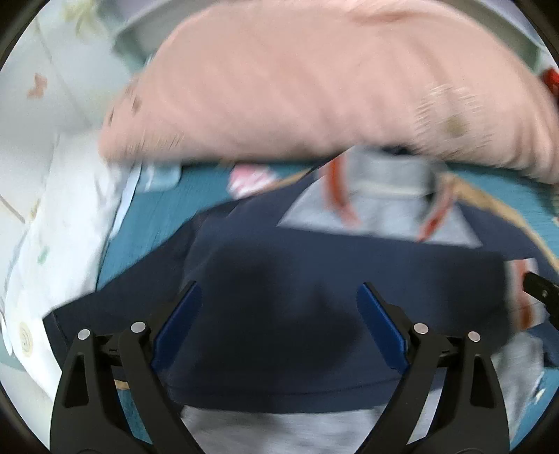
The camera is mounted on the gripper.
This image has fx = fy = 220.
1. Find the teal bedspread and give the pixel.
154,217
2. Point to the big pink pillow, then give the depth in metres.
314,80, 0.189 meters
